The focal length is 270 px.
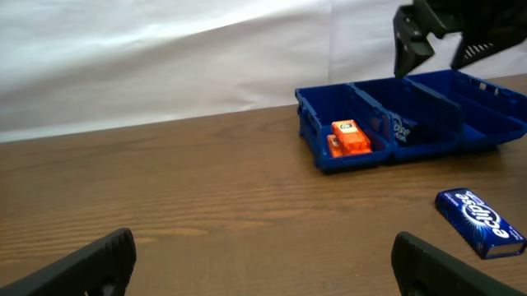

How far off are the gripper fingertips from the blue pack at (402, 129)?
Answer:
about 43 centimetres
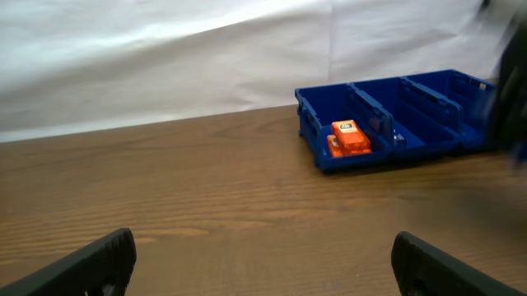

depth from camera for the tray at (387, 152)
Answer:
about 36 centimetres
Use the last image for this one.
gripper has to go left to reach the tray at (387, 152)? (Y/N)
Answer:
N
